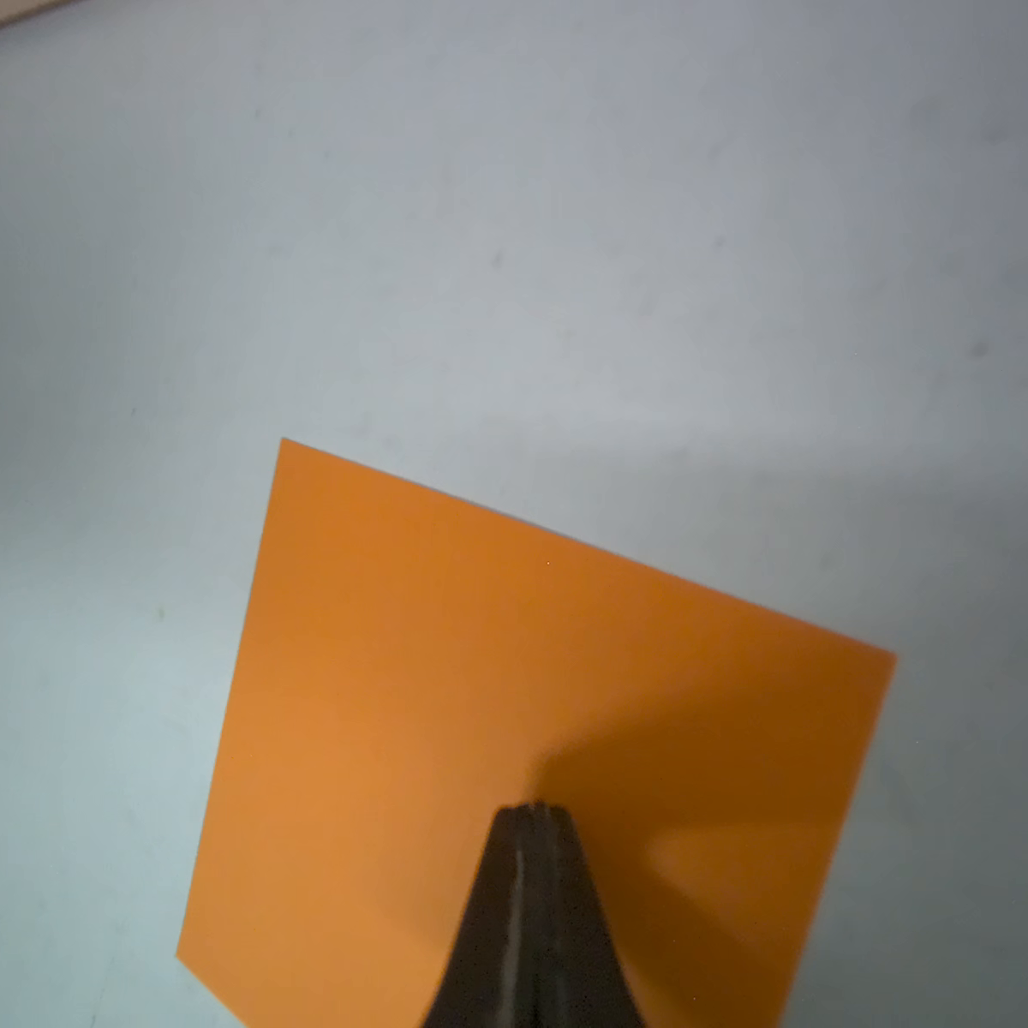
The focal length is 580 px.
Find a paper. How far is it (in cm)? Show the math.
Location: (472, 666)
Edge pixels: (224, 720), (813, 911)
Span in the image = √((813 − 224)² + (911 − 720)²) = 619 px
Physical span ≈ 11.5 cm
Depth = focal length × physical span ÷ span in the image = 580 × 11.5 ÷ 619 = 10.8 cm
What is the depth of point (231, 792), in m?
0.126
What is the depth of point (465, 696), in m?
0.102
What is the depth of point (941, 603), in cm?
7.4
